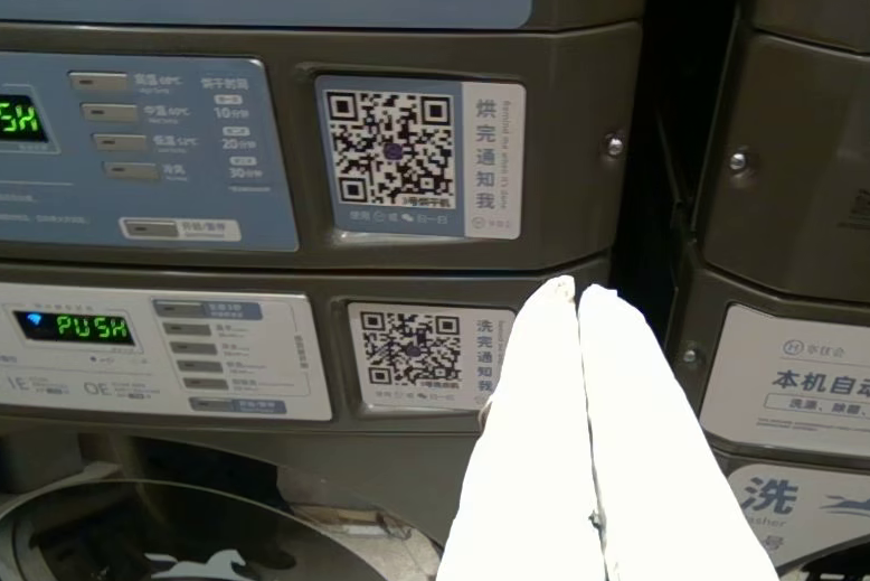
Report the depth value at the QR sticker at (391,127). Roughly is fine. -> That's 0.36 m.
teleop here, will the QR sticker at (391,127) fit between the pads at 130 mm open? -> Yes.
